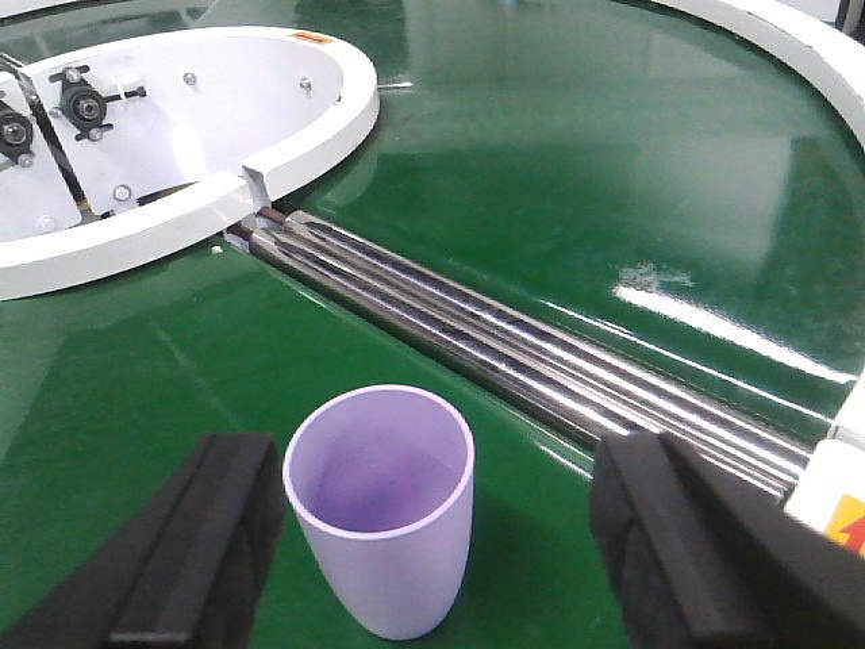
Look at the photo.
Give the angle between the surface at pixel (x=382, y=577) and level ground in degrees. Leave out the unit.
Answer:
86
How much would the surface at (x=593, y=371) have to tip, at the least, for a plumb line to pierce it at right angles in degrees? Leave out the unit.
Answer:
3
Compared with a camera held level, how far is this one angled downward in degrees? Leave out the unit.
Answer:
40
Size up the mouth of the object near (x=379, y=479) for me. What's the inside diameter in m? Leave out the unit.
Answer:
0.07
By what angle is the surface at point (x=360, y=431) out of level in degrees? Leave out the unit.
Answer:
84
